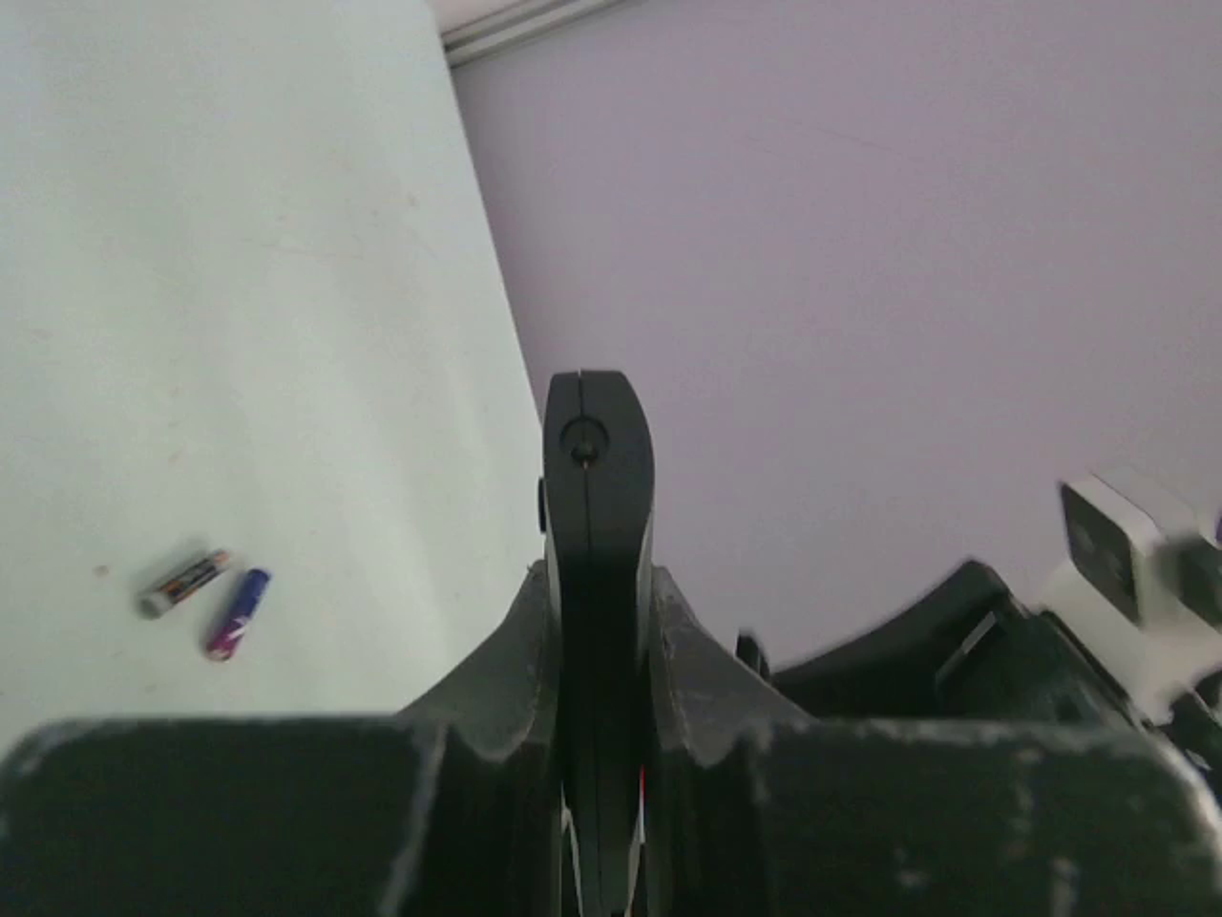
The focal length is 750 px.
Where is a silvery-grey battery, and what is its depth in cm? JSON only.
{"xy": [193, 577], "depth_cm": 29.2}
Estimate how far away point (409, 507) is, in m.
0.485
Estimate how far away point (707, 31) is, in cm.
75.3
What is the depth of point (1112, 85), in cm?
69.1
